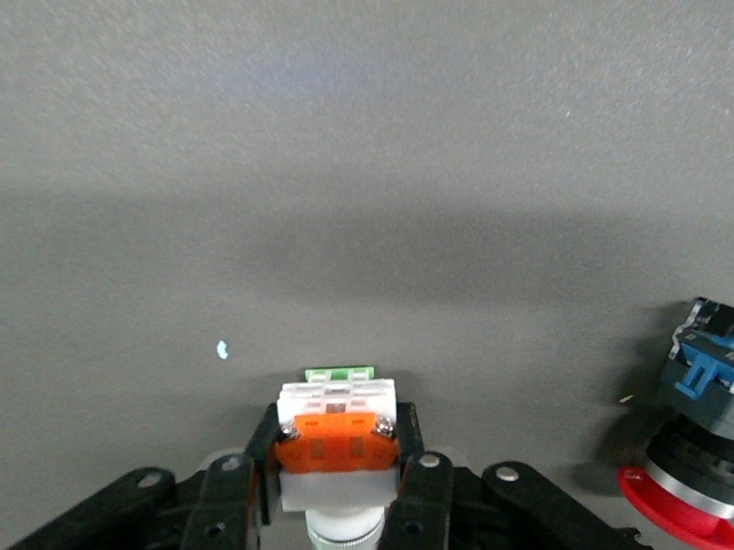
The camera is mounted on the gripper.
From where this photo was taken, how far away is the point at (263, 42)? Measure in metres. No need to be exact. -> Around 0.13 m.
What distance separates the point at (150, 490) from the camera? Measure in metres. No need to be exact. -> Around 0.11 m.
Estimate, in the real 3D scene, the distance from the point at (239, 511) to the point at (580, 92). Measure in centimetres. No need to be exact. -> Around 15 cm.
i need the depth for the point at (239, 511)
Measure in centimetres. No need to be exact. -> Around 9 cm.
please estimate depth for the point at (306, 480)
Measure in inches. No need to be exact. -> Around 5 in.
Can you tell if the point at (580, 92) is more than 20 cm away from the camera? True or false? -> False.
